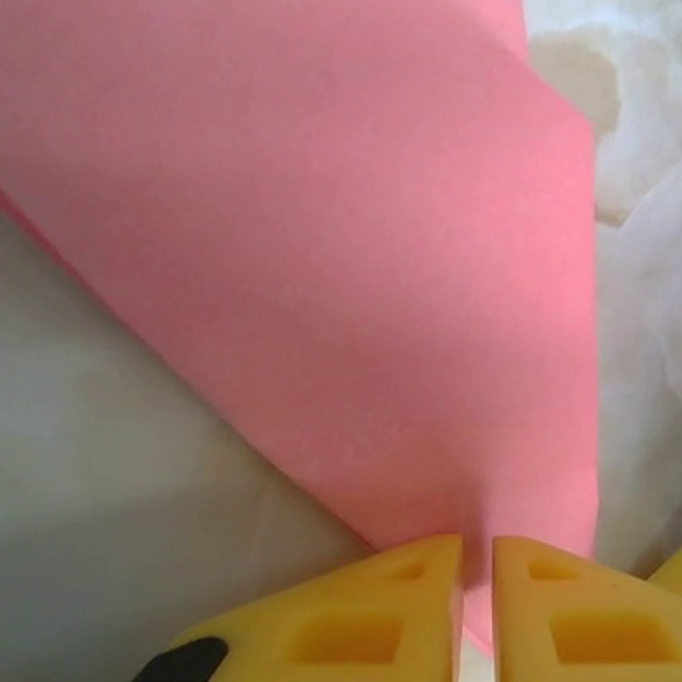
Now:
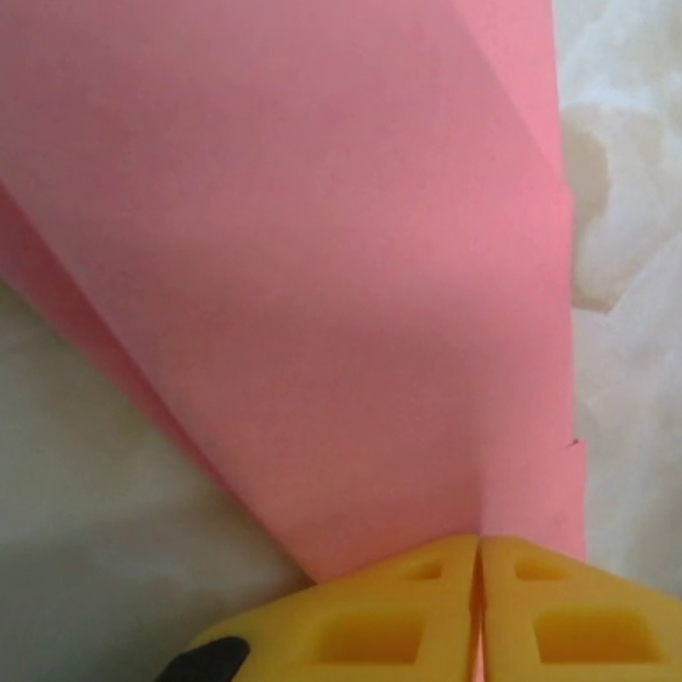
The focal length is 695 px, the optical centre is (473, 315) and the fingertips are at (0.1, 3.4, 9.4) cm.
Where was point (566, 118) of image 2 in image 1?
[579, 36]
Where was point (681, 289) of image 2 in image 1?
out of view
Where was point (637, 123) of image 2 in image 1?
[644, 48]
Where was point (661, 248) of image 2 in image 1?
[668, 172]
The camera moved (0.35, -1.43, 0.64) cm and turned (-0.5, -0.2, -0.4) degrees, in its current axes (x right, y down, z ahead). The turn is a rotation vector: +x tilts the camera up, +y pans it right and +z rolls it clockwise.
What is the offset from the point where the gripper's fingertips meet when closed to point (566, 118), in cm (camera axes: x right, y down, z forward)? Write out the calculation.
Match in image 1: (579, 36)
Lens distortion: small
Corrected for the turn = (579, 36) rotated by (0.5, 0.2, 0.4) degrees = (584, 30)
Disparity in y = 30 − 118 = -88 px
Pixels from centre = 30 − 315 = -285 px
Depth = (focal length × move down − pixels from centre × move ahead) / disparity = (695 × (-1.43) − (-285) × 0.64) / (-88) = (-993.85 − (-182.4)) / (-88) = -811.45 / (-88) = 9.2 cm
Right of the camera = (x − centre x) × depth / focal length = (566 − 473) × 9.2 / 695 = 1.2 cm
Down from the camera = (y − centre y) × depth / focal length = (118 − 315) × 9.2 / 695 = -2.6 cm
From the fingertips = (right, down, depth) − fingertips = (1.2, -2.6, 9.2) − (0.1, 3.4, 9.4) = (1.1, -6.0, -0.2) cm
Is that point where the fingertips would close? no
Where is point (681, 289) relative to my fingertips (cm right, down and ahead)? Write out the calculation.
Match in image 1: out of view, so can't triangulate
Estimated depth ≈ 11.5 cm
Right of the camera = (x − centre x) × depth / focal length = (681 − 473) × 11.5 / 695 = 3.4 cm
Down from the camera = (y − centre y) × depth / focal length = (289 − 315) × 11.5 / 695 = -0.4 cm
From the fingertips = (right, down, depth) − fingertips = (3.4, -0.4, 11.5) − (0.1, 3.4, 9.4) = (3.3, -3.8, 2.1) cm
Is that point where the fingertips would close? no
